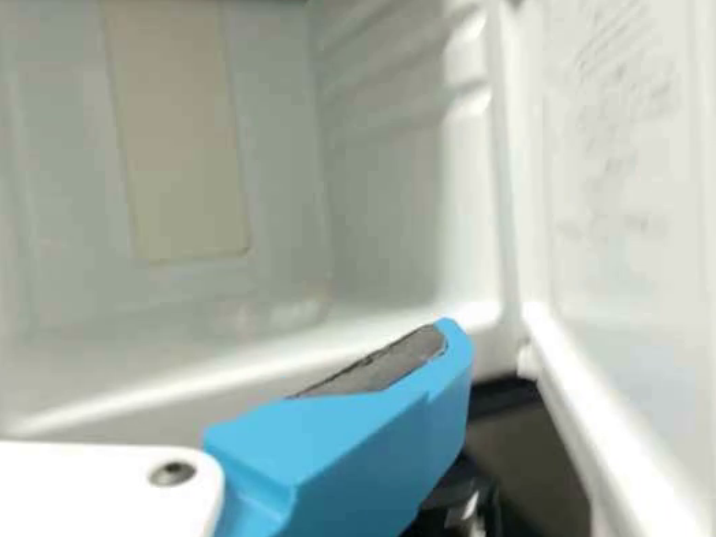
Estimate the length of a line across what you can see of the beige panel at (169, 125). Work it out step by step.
True span ≈ 9.9 cm
Endpoints: (118, 133), (235, 117)
Span in the image = √((235 - 118)² + (133 - 117)²) = 118 px
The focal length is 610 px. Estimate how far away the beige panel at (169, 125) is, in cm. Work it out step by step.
Distance from the camera = focal length × true span / span in the image = 610 × 9.9 / 118 = 51.2 cm
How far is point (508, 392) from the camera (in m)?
0.364
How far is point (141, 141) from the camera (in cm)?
52.8
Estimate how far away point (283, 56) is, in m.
0.565
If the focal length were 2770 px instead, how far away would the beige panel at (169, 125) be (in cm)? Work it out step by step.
Distance from the camera = focal length × true span / span in the image = 2770 × 9.9 / 118 = 232.4 cm
